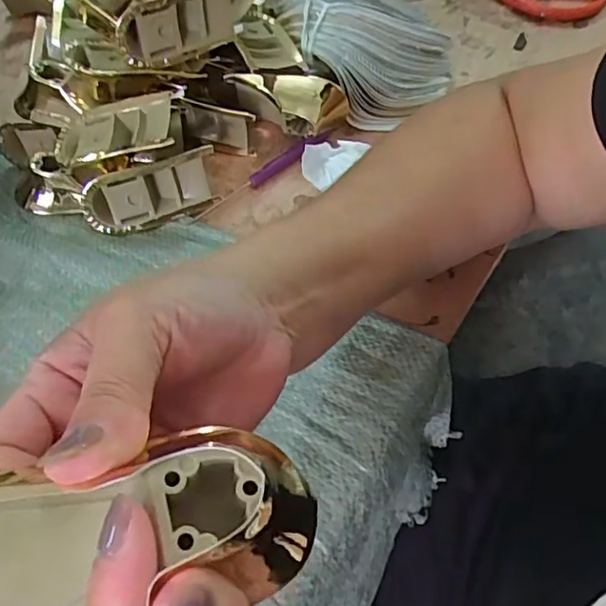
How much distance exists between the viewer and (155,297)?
186 millimetres

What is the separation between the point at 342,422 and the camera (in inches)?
12.66

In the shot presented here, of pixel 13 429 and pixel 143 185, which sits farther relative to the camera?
pixel 143 185

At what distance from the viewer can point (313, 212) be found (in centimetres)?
27.2

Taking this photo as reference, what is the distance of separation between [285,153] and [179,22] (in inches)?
4.53

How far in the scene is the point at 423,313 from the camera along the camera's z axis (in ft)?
1.18

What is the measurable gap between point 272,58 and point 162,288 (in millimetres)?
287

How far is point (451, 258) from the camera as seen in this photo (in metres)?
0.32

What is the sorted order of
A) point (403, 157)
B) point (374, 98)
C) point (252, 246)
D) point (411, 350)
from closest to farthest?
point (252, 246), point (403, 157), point (411, 350), point (374, 98)

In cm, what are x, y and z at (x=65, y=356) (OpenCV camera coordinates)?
(-7.9, 1.8, 19.1)

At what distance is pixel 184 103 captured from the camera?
413 mm

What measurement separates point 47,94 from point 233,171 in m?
0.14

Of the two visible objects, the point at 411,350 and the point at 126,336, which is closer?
the point at 126,336

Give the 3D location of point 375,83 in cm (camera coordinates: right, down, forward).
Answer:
(5.5, -16.6, 43.0)

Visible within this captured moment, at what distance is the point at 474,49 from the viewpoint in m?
0.50

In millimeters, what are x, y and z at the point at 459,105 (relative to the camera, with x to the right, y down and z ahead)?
(86, -108, 313)

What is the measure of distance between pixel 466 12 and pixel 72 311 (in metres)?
0.43

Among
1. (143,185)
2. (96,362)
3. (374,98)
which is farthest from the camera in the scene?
(374,98)

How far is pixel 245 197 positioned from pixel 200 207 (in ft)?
0.11

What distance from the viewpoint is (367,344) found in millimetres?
348

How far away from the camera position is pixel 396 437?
0.32m

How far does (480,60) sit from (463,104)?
20.9 cm
